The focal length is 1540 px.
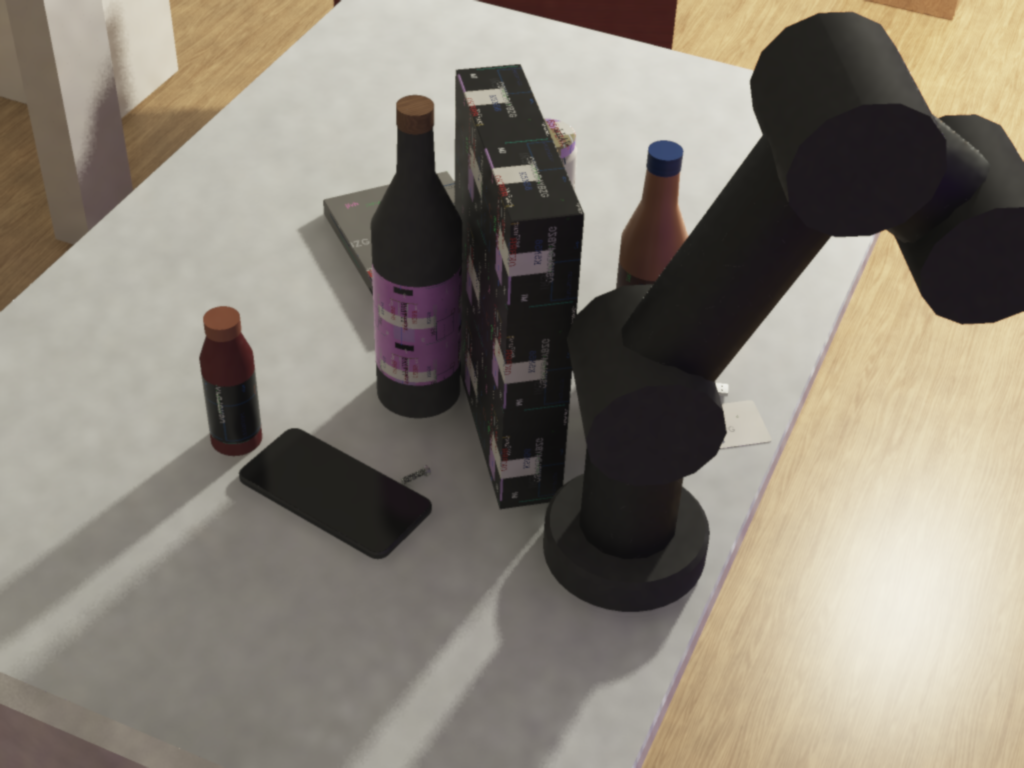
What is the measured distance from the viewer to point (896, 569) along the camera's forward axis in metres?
2.292

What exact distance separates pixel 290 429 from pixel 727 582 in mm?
1083

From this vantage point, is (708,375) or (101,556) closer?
(708,375)

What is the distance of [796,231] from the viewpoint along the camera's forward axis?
1001mm

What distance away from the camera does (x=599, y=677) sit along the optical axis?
1.167 m

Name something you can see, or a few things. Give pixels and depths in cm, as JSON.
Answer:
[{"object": "bottle", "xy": [417, 276], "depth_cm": 125.9}]

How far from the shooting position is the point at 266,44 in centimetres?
334.0

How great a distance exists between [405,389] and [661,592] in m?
0.301

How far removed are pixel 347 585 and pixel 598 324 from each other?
299 mm

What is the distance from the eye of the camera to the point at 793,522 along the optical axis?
2.355m

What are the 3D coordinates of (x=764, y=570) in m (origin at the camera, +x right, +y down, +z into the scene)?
(0.375, 0.277, 2.282)

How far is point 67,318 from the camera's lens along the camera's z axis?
1453 millimetres

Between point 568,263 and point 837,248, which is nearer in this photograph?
point 568,263

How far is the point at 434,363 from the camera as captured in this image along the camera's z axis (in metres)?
1.328

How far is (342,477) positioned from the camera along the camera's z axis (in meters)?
1.301

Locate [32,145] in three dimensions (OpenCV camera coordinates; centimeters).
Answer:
(-94.5, -47.0, 303.0)

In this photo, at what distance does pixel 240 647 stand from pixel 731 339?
0.443m

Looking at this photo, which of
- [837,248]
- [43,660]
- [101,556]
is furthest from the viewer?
[837,248]
